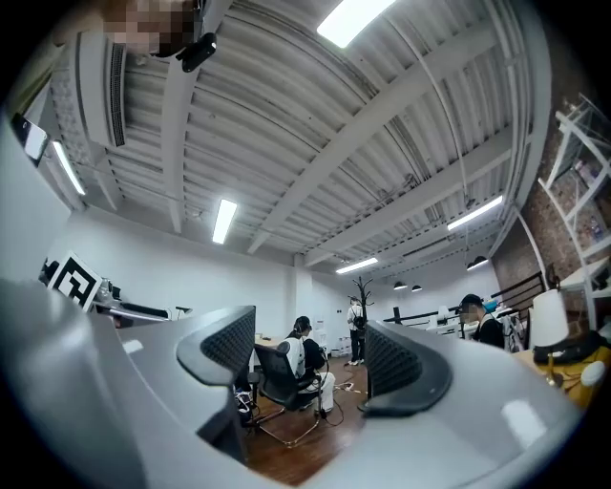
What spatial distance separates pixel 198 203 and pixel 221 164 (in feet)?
3.456

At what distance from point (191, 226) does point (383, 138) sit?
12.417 feet

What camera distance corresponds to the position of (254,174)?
179.9cm

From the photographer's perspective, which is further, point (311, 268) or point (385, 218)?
point (311, 268)

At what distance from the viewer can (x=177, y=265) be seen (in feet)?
7.433

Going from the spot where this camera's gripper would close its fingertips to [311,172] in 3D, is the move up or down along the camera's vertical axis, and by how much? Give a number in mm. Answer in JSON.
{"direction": "up", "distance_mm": 885}

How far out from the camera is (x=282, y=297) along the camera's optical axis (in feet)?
11.516

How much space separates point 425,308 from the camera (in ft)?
11.899

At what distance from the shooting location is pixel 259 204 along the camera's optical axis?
2.340 m

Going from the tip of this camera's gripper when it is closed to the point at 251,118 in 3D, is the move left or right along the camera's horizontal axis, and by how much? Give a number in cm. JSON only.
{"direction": "left", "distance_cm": 56.8}

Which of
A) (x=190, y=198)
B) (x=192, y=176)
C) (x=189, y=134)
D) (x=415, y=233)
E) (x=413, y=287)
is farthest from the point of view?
(x=413, y=287)

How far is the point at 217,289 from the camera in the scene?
2.635m

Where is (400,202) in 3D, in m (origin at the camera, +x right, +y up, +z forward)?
(1.556, 0.642, 2.127)

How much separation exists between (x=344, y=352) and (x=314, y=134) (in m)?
5.006

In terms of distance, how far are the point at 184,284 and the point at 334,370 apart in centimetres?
356.3

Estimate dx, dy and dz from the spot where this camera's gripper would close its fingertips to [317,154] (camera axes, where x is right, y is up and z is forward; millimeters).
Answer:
(128, 1103, 1476)

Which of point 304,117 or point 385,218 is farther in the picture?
point 385,218

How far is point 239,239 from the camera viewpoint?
10.895ft

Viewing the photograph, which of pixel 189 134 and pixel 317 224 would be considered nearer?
pixel 189 134

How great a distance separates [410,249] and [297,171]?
3.575m

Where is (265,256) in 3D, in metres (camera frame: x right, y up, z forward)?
(-1.073, -0.392, 3.639)

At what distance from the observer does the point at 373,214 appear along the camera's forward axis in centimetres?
253.1

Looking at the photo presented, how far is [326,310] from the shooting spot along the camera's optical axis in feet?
13.589

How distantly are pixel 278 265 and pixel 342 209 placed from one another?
2258 millimetres

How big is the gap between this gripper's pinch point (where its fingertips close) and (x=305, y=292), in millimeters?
3838

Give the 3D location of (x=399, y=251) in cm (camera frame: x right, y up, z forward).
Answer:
(262.8, -29.5, 370.2)

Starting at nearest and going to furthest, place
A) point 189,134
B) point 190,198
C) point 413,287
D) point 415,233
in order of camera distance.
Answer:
point 189,134
point 190,198
point 415,233
point 413,287
